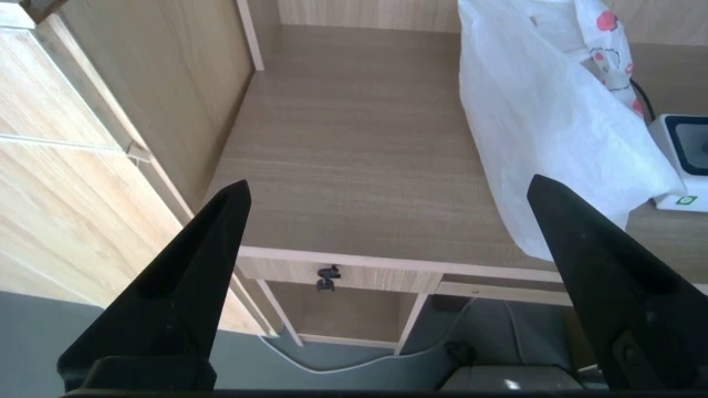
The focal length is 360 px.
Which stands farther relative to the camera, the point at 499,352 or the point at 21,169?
the point at 499,352

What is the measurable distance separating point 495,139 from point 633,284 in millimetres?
373

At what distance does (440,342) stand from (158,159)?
91.8cm

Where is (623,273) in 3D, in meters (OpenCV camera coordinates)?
(0.064, 0.015, 0.086)

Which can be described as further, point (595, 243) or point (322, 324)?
point (322, 324)

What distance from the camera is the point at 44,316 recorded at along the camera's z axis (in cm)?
113.9

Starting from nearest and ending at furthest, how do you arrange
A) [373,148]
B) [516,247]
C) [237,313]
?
[516,247], [373,148], [237,313]

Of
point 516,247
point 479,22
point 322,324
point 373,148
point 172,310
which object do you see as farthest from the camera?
point 322,324

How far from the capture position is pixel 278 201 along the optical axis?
0.469 metres

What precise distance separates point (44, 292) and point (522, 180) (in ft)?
4.371

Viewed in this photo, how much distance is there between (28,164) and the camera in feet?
1.359

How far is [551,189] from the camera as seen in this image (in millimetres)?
118

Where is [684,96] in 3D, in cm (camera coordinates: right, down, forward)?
(54.2, -18.5, 59.9)

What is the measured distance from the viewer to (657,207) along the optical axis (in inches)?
18.40

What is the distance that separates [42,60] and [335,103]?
1.202 feet

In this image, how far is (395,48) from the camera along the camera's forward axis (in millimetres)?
659

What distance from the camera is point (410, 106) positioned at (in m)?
0.573

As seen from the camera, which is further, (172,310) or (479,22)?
(479,22)

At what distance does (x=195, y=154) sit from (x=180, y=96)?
8.0cm

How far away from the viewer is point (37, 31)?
26.5 cm

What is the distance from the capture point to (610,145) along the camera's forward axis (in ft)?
1.009

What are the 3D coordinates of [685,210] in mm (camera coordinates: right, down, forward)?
(431, 2, 474)

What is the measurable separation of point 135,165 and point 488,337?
1016 mm
